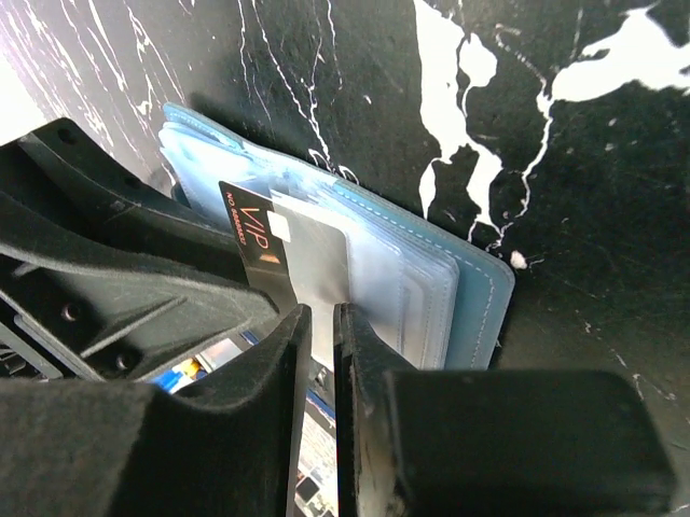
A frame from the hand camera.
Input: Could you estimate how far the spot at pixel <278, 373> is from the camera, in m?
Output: 0.085
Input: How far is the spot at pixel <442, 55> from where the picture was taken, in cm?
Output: 8.0
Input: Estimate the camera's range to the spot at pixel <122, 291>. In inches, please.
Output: 6.4
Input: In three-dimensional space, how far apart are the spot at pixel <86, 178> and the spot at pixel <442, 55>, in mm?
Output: 155
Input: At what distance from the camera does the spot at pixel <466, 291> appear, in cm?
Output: 10.7
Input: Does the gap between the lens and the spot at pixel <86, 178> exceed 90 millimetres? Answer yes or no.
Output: Yes
